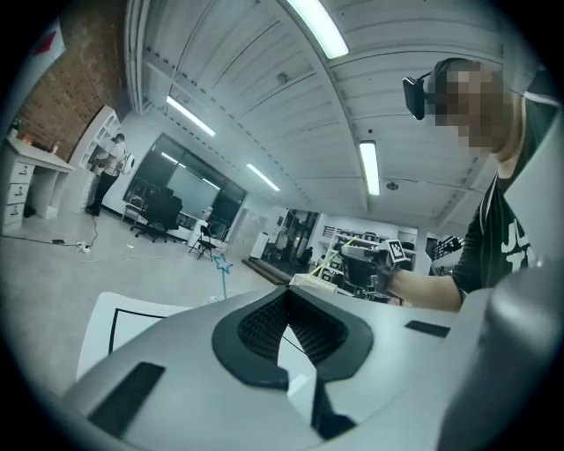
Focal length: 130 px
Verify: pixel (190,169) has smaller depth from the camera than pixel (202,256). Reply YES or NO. NO
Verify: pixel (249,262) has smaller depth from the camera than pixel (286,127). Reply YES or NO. NO
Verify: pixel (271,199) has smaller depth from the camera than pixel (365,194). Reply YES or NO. NO
